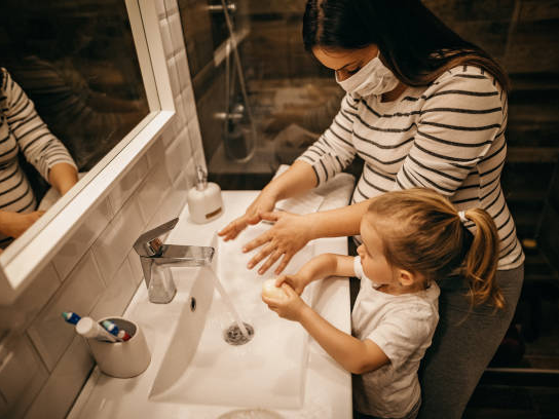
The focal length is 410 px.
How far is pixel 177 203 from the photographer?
1.24 m

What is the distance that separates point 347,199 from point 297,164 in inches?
7.7

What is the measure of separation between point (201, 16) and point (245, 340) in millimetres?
1007

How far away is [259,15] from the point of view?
1406 millimetres

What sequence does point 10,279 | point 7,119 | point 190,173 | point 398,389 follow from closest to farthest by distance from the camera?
point 10,279 < point 7,119 < point 398,389 < point 190,173

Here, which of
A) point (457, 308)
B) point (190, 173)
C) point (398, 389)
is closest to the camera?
point (398, 389)

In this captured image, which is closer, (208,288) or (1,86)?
(1,86)

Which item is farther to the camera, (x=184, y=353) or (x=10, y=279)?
(x=184, y=353)

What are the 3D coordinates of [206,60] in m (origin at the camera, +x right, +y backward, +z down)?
(-0.24, -1.37, -0.50)

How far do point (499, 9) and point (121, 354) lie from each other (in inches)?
61.7

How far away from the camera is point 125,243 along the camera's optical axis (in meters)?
0.93

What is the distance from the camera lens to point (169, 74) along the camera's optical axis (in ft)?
3.65

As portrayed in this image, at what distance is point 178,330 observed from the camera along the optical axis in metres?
0.88

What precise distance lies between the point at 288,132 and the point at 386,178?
63 centimetres

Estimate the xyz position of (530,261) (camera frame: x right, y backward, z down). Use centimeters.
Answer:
(126, -202, 26)

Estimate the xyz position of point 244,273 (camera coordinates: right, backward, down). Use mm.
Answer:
(-93, -1084, 170)

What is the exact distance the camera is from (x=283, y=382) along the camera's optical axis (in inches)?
32.5

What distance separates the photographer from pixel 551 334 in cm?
175

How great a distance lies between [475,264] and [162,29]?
3.12 ft

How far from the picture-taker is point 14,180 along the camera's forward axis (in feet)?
2.32

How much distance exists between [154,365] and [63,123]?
1.64 ft

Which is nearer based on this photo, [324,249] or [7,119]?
[7,119]

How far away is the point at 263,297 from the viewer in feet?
2.72
